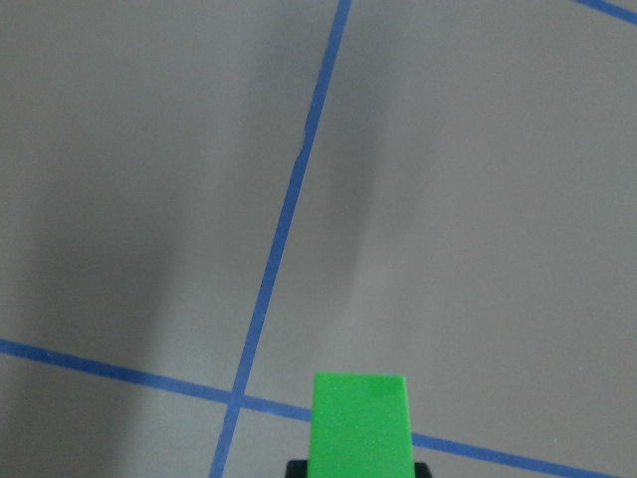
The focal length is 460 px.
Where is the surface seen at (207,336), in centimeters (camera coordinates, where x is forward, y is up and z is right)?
(36.0, -7.7, -8.8)

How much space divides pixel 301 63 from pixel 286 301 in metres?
0.19

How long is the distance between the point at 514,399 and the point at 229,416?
240mm

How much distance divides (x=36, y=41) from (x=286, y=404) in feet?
1.11

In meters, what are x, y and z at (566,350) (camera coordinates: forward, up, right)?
(0.400, -0.098, 0.215)

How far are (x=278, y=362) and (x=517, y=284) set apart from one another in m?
0.21

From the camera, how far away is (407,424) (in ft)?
0.49

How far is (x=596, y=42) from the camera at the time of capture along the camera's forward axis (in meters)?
0.40

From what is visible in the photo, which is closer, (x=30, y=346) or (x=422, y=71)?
(x=30, y=346)

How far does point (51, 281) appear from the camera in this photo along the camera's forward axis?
1.131ft

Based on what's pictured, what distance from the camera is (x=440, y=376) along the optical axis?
38.5cm

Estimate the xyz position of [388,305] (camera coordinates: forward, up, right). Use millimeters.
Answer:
(379, -56, 57)

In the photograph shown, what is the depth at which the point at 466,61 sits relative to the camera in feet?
1.27

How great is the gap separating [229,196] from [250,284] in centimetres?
7.1

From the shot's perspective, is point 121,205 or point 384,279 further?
point 384,279

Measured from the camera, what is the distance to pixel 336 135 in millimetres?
373

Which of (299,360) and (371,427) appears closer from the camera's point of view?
(371,427)

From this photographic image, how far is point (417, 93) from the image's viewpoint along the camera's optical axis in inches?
15.01

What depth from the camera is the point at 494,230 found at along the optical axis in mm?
392

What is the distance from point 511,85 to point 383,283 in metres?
0.20

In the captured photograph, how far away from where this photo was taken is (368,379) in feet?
0.53
